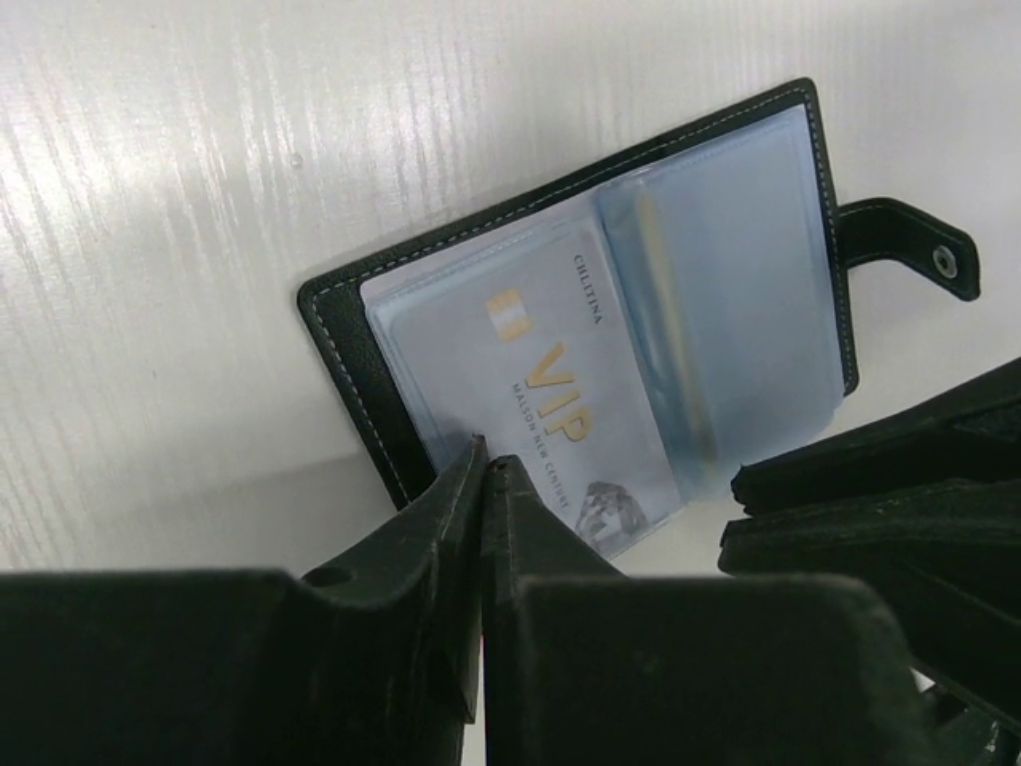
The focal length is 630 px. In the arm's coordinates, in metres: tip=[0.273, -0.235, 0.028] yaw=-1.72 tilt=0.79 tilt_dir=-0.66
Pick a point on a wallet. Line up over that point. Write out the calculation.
Wallet: pixel (635, 323)
Spot straight below the gripper: (488, 469)
Offset right in the picture ≈ 0.045 m
Offset up in the picture ≈ 0.033 m
Picture right, in the arm's axes = (cos(yaw), sin(yaw)) = (cos(-1.72), sin(-1.72)) = (-0.149, -0.989)
Picture up, in the arm's axes = (-sin(yaw), cos(yaw)) = (0.989, -0.149)
Move = offset right × picture right + offset up × picture up = 0.045 × (-0.149, -0.989) + 0.033 × (0.989, -0.149) = (0.026, -0.049) m
Target = tip + move = (0.273, -0.235) + (0.026, -0.049) = (0.299, -0.284) m
Distance to move = √(0.026² + (-0.049)²) = 0.055 m
Lined up to begin with (within 0.02 m)? 0.055 ≥ 0.02, so no
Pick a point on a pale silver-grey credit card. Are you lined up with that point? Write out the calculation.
Pale silver-grey credit card: pixel (504, 343)
Spot straight below the gripper: (488, 469)
Offset right in the picture ≈ 0.009 m
Offset up in the picture ≈ 0.030 m
Picture right, in the arm's axes = (cos(yaw), sin(yaw)) = (cos(-1.72), sin(-1.72)) = (-0.149, -0.989)
Picture up, in the arm's axes = (-sin(yaw), cos(yaw)) = (0.989, -0.149)
Move = offset right × picture right + offset up × picture up = 0.009 × (-0.149, -0.989) + 0.030 × (0.989, -0.149) = (0.028, -0.013) m
Target = tip + move = (0.273, -0.235) + (0.028, -0.013) = (0.301, -0.248) m
Distance to move = √(0.028² + (-0.013)²) = 0.031 m
Lined up (within 0.02 m)? 0.031 ≥ 0.02, so no
